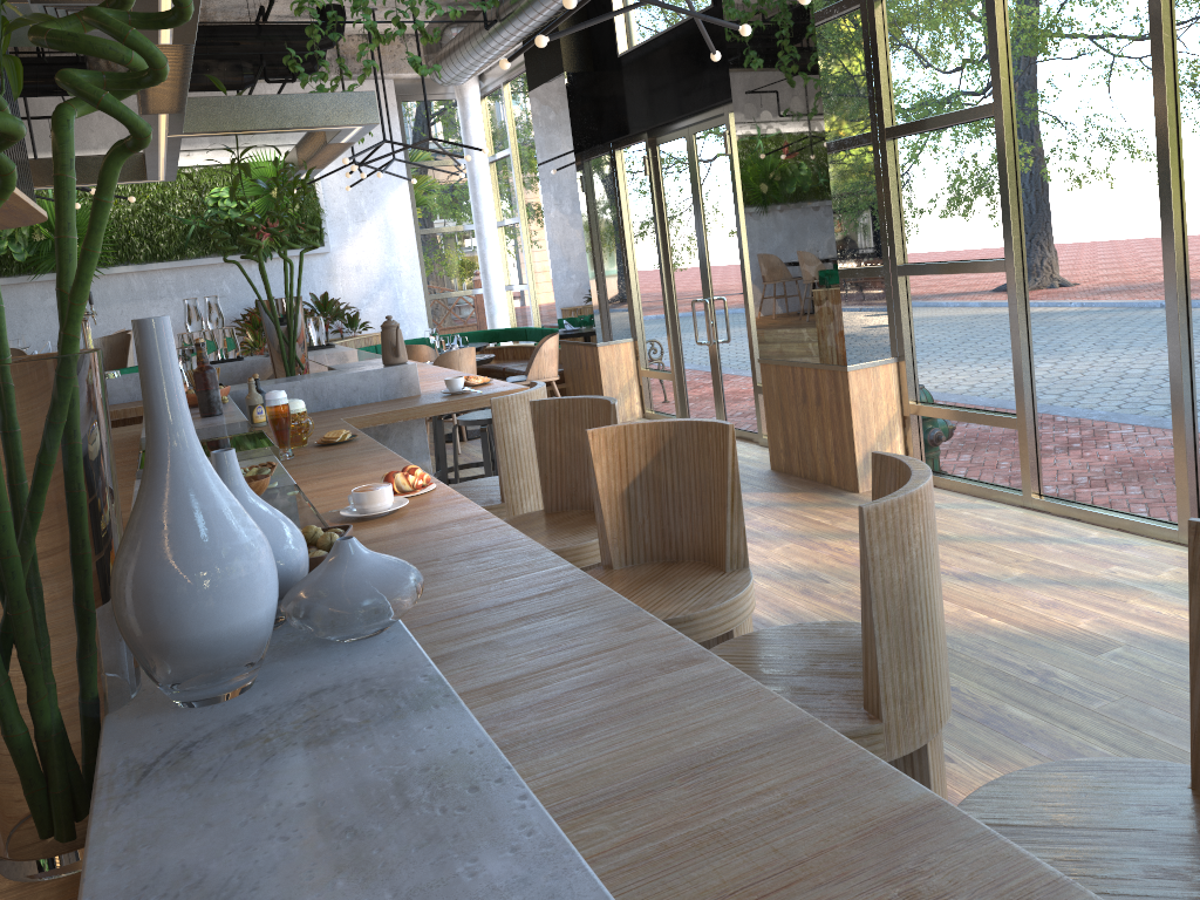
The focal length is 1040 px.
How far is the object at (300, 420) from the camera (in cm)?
368.3
